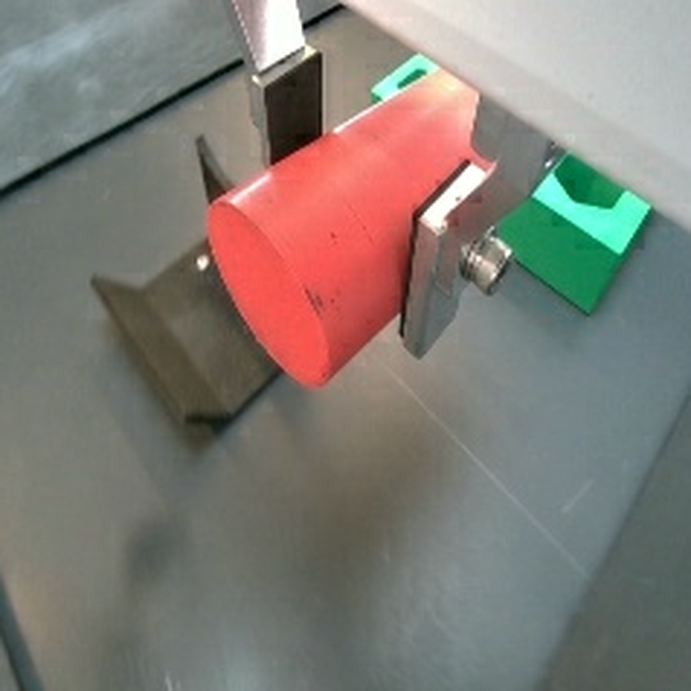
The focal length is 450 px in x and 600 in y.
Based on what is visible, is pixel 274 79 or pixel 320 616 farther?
pixel 320 616

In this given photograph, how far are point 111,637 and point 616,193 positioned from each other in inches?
16.32

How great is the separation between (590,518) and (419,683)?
13.0 cm

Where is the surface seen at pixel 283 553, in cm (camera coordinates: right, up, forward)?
(-3.7, -9.1, 26.5)

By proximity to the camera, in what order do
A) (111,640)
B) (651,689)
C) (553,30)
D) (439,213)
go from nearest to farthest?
1. (553,30)
2. (439,213)
3. (651,689)
4. (111,640)

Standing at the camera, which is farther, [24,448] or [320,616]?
[24,448]

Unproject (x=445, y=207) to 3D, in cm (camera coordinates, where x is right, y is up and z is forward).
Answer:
(2.4, 2.5, 11.1)

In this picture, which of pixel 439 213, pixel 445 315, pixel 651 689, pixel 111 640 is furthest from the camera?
pixel 111 640

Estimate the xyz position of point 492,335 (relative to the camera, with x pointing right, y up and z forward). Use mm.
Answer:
(110, 6, 342)

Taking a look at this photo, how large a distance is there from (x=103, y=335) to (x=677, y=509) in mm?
385

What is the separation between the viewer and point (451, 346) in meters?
0.337

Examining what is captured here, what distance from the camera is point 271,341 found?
0.466 feet

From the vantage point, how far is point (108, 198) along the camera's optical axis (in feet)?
1.336

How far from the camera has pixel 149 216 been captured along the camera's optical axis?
1.302ft

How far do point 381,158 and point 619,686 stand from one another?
20.9cm

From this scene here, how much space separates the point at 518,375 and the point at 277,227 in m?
0.255

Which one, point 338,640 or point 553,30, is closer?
point 553,30

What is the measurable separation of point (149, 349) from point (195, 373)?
1.33 inches

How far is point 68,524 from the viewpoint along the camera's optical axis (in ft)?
0.883

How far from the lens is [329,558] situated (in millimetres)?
264

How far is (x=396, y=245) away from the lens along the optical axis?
12.8 centimetres

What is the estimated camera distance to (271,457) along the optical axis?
0.960 ft

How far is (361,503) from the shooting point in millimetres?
280
